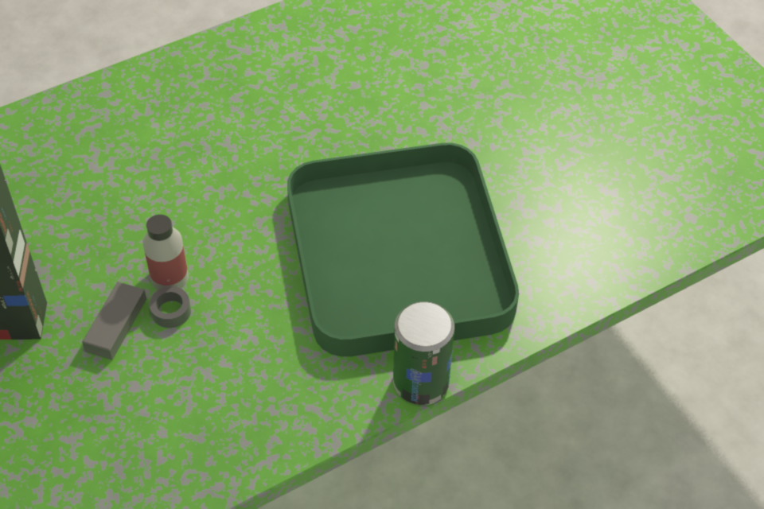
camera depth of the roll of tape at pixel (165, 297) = 5 ft
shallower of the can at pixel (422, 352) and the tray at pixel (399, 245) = the can
